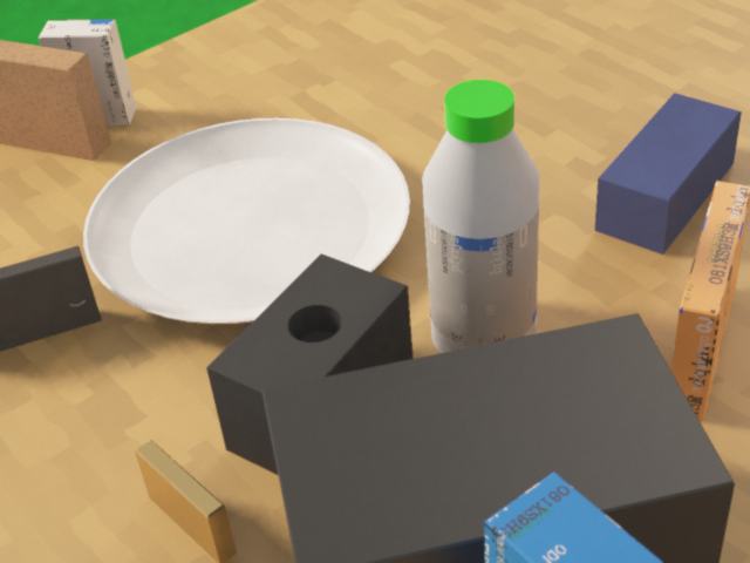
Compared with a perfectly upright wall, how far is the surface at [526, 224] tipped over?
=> 1°.
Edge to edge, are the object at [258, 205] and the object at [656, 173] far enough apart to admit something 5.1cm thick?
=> Yep.
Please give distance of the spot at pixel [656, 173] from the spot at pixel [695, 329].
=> 14.0cm.
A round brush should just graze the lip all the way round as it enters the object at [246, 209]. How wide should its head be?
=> 17.7cm.
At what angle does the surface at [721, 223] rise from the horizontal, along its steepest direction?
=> 0°.
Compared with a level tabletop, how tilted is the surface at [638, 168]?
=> 0°.
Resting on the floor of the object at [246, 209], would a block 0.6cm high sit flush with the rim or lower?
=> Yep.
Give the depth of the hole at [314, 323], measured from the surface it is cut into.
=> 1.7cm.
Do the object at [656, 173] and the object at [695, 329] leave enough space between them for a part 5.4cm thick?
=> Nope.
